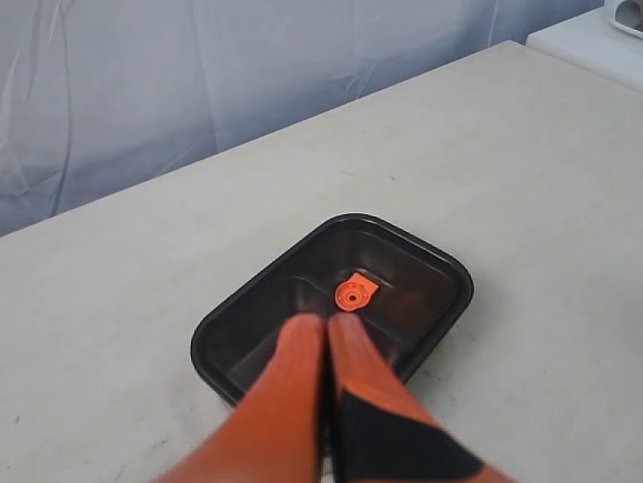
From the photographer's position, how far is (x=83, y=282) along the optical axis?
21.77 inches

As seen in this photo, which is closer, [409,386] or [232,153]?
[409,386]

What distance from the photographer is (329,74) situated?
0.824m

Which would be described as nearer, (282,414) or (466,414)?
(282,414)

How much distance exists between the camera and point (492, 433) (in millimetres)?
441

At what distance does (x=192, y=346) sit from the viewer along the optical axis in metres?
0.424

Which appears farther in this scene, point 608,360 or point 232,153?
point 232,153

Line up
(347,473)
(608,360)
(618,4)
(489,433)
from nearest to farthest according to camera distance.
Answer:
(347,473), (489,433), (608,360), (618,4)

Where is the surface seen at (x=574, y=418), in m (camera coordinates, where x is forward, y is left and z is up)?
(0.452, -0.203, -0.141)

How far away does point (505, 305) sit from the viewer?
534 millimetres

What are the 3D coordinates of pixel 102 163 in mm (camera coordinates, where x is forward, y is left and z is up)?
(692, 278, 99)

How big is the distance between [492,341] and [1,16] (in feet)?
1.844

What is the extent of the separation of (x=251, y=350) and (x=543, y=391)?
250mm

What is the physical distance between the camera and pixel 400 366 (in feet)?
1.425

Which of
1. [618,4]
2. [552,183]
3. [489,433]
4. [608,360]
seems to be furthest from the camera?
[618,4]

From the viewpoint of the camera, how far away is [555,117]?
0.791 m

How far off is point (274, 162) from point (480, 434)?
41.1 cm

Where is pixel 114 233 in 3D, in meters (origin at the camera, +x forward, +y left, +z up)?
(0.605, 0.228, 0.009)

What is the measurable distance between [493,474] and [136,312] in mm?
501

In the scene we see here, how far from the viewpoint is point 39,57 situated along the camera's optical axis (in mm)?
572

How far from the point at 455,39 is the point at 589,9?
416mm

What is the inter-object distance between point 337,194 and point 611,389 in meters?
0.342

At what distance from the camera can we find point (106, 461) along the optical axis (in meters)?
0.424
